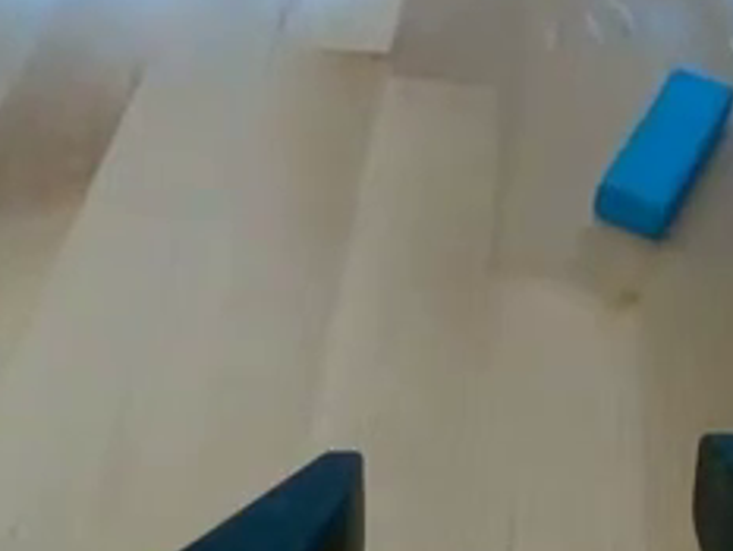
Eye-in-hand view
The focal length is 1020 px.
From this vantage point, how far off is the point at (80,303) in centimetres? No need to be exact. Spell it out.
thirty-two centimetres
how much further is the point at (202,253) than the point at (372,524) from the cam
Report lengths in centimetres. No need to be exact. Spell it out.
seven centimetres
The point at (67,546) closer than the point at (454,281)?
yes
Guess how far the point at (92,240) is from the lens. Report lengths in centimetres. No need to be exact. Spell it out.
thirty-four centimetres
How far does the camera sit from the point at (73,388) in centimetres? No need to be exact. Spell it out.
thirty centimetres
